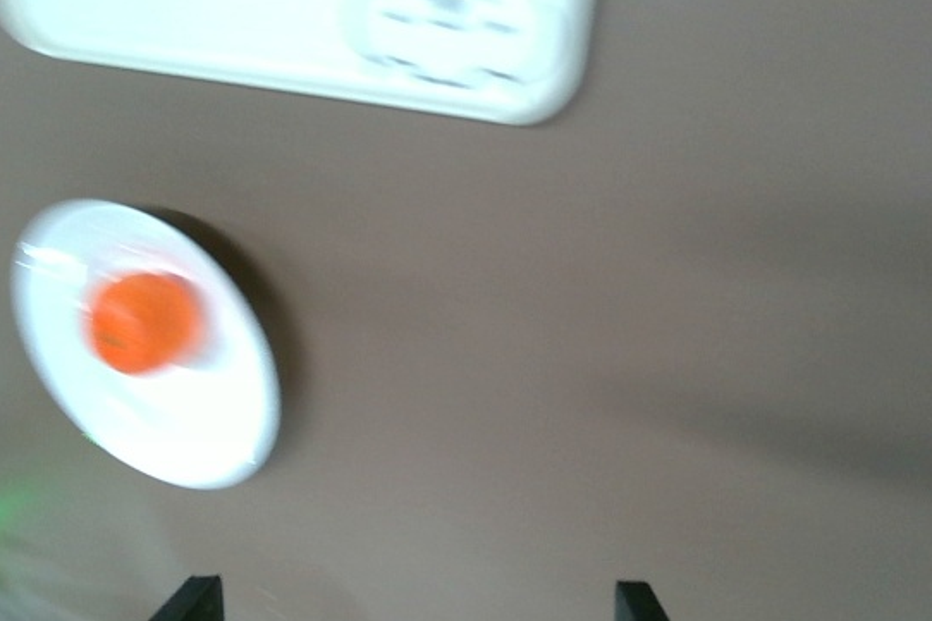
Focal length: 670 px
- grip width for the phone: not in view
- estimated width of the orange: 8 cm
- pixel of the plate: <208, 424>
